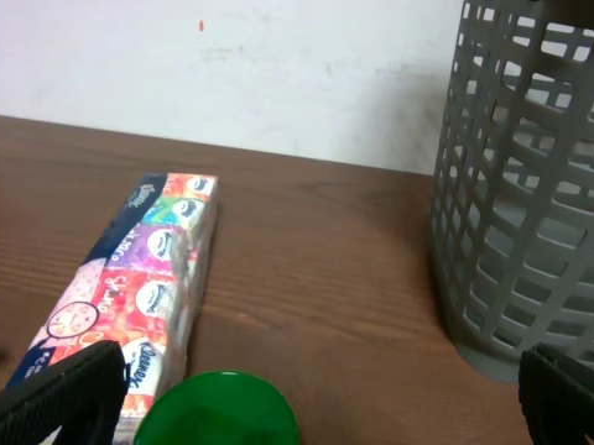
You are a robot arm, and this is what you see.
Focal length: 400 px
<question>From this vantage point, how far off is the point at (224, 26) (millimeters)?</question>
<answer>535 millimeters</answer>
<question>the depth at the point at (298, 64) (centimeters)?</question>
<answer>54.7 centimeters</answer>
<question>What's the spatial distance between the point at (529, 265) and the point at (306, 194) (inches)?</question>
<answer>12.6 inches</answer>
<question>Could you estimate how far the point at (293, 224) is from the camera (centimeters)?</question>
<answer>46.0 centimeters</answer>
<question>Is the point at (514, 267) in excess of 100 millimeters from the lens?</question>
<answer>yes</answer>
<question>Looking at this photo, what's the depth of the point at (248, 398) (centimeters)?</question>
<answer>17.9 centimeters</answer>
